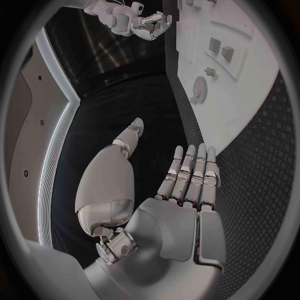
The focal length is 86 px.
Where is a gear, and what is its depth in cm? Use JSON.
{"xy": [199, 89], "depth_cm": 18.5}
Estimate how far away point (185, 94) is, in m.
0.322
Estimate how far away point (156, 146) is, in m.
0.802
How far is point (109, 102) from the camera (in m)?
1.080
